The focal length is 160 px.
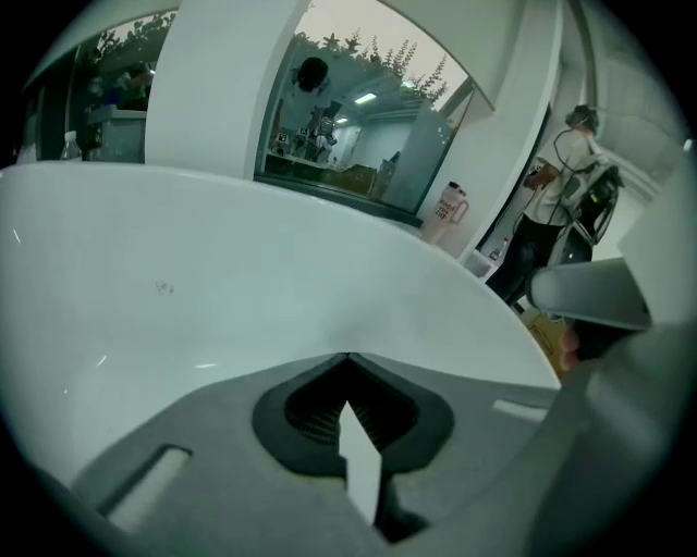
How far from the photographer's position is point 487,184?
501mm

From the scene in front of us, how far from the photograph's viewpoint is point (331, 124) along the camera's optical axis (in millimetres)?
520

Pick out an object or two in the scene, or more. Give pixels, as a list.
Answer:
- person (552, 213)

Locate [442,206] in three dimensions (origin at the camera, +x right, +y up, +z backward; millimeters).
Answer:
(371, 284, -577)

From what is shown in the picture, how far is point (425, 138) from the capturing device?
0.63 m

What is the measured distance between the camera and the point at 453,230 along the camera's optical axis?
673 millimetres

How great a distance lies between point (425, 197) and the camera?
0.83 m

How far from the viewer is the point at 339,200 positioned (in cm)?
64.3

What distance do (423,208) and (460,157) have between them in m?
0.34

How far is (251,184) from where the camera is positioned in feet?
0.72

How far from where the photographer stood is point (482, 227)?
583 millimetres

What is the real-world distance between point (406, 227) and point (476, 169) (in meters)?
0.42

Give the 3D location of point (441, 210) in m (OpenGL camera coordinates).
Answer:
(0.369, 0.268, -0.585)
